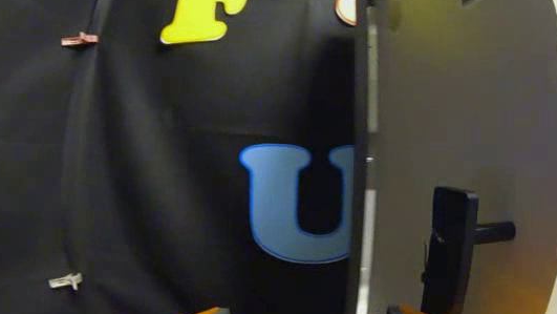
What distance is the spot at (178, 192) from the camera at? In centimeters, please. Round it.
About 82 cm
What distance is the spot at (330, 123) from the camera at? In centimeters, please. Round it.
About 80 cm
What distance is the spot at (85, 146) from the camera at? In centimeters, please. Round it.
About 80 cm
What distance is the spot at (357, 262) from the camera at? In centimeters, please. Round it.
About 34 cm
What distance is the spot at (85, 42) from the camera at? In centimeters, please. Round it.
About 80 cm
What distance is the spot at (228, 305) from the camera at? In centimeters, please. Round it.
About 81 cm
